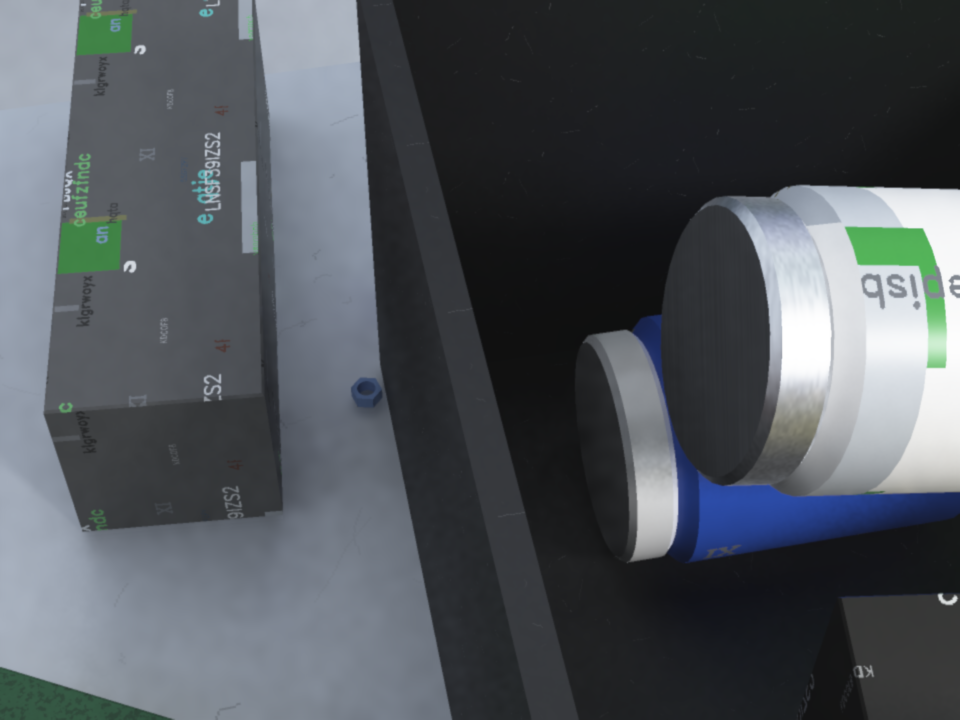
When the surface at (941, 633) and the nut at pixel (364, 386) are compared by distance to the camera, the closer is the surface at (941, 633).
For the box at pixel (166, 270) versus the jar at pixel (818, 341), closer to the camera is the jar.
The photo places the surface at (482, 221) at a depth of 0.514 meters.
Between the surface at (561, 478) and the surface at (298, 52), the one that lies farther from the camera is the surface at (298, 52).
